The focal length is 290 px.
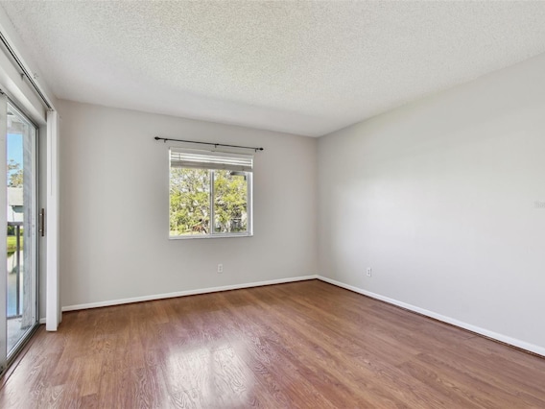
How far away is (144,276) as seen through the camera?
147 inches

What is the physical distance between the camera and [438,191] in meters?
3.32

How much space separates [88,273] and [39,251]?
0.65m

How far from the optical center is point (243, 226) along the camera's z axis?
457 centimetres

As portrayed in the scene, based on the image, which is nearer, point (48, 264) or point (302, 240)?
point (48, 264)

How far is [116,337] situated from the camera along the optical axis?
2.70m

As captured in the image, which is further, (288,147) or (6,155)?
(288,147)

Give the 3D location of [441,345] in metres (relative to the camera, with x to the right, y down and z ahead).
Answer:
(1.54, 1.28, 2.66)

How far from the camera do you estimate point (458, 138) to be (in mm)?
3125

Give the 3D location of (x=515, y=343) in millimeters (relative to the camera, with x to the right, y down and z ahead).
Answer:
(2181, 1247, 2650)

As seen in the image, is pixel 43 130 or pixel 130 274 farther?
pixel 130 274

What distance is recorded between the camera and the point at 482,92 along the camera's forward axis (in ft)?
9.59

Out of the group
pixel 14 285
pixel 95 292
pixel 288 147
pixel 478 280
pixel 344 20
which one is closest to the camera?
pixel 344 20

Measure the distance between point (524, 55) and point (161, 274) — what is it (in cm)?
451

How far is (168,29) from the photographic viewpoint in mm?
2095

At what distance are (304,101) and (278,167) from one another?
149cm

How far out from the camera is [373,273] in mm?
4065

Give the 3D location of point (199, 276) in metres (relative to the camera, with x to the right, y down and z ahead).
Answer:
(-1.07, 1.05, 4.11)

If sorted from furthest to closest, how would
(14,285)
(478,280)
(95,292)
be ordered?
1. (95,292)
2. (478,280)
3. (14,285)

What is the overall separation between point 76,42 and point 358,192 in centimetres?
375

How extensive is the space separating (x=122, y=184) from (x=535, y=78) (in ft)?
14.6

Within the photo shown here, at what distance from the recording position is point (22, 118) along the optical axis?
2.53 metres

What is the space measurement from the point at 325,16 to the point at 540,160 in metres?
2.22
